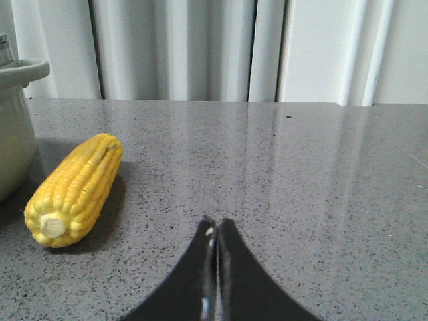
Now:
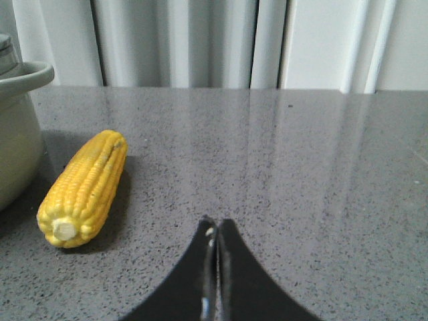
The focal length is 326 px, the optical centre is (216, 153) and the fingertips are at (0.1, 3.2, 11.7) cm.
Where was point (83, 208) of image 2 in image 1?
[73, 203]
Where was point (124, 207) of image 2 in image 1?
[117, 210]
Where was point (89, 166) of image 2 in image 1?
[82, 163]
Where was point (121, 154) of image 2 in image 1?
[116, 156]
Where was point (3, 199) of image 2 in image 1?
out of view
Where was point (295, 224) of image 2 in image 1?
[297, 226]
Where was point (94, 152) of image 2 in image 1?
[88, 151]
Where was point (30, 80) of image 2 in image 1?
[23, 72]
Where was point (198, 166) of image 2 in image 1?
[196, 171]
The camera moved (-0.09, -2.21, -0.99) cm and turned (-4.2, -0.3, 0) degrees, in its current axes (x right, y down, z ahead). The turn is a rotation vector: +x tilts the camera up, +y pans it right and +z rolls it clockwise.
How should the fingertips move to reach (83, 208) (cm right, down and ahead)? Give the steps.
In image 1: (73, 203)
Lens distortion: small
With the camera's turn undone = (73, 203) rotated by (4.2, 0.3, 0) degrees = (76, 179)
Disparity in y = 179 - 208 = -29 px
Pixels from centre = 179 - 153 = 26 px
Depth = (focal length * move down - pixels from centre * move ahead) / disparity = (326 * (-2.21) - 26 * (-0.99)) / (-29) = (-720.46 - (-25.74)) / (-29) = -694.72 / (-29) = 24.0 cm
Right of the camera = (x - centre x) * depth / focal length = (83 - 216) * 24.0 / 326 = -9.8 cm
Down from the camera = (y - centre y) * depth / focal length = (208 - 153) * 24.0 / 326 = 4.0 cm
Offset = (right, down, depth) - fingertips = (-9.8, 4.0, 24.0) - (0.1, 3.2, 11.7) = (-9.9, 0.8, 12.3) cm
Between the fingers? no
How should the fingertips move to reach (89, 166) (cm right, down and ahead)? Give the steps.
In image 1: (82, 163)
Lens distortion: small
With the camera's turn undone = (82, 163) rotated by (4.2, 0.3, 0) degrees = (84, 139)
Disparity in y = 139 - 166 = -27 px
Pixels from centre = 139 - 153 = -14 px
Depth = (focal length * move down - pixels from centre * move ahead) / disparity = (326 * (-2.21) - (-14) * (-0.99)) / (-27) = (-720.46 - 13.86) / (-27) = -734.32 / (-27) = 27.2 cm
Right of the camera = (x - centre x) * depth / focal length = (89 - 216) * 27.2 / 326 = -10.6 cm
Down from the camera = (y - centre y) * depth / focal length = (166 - 153) * 27.2 / 326 = 1.1 cm
Offset = (right, down, depth) - fingertips = (-10.6, 1.1, 27.2) - (0.1, 3.2, 11.7) = (-10.7, -2.1, 15.5) cm
Between the fingers? no
